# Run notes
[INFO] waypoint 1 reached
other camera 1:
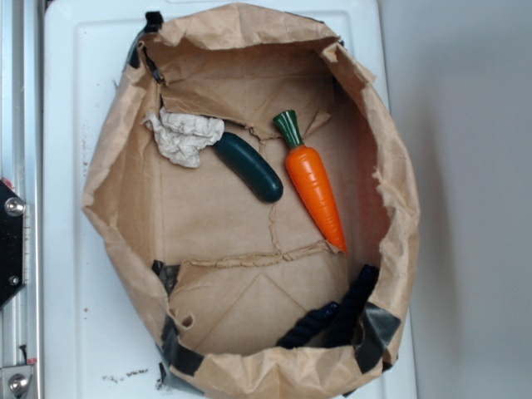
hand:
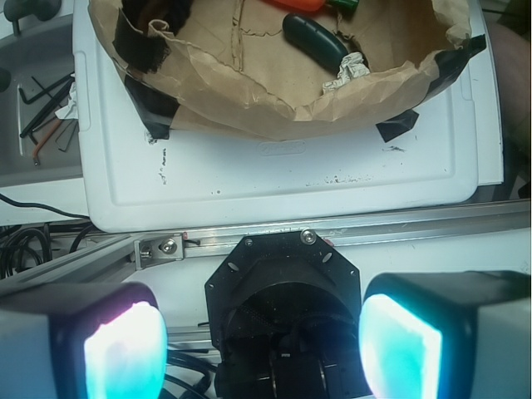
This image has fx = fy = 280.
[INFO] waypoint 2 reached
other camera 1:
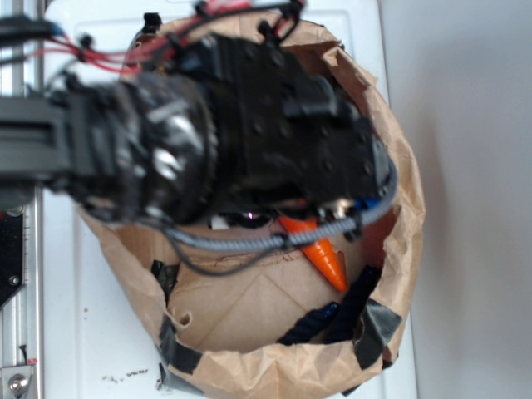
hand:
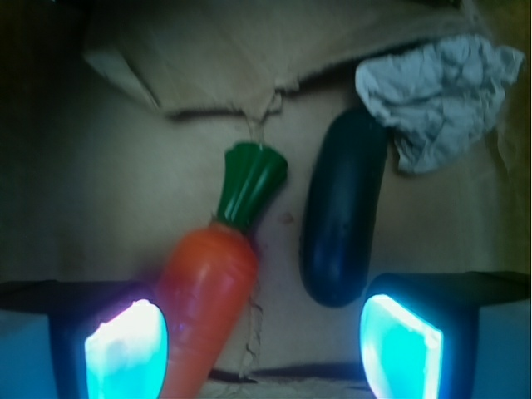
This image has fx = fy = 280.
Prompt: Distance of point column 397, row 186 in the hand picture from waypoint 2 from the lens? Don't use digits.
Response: eleven centimetres

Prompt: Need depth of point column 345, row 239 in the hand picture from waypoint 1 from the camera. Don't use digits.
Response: twenty-five centimetres

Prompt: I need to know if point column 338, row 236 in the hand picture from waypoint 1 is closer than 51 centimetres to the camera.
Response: yes

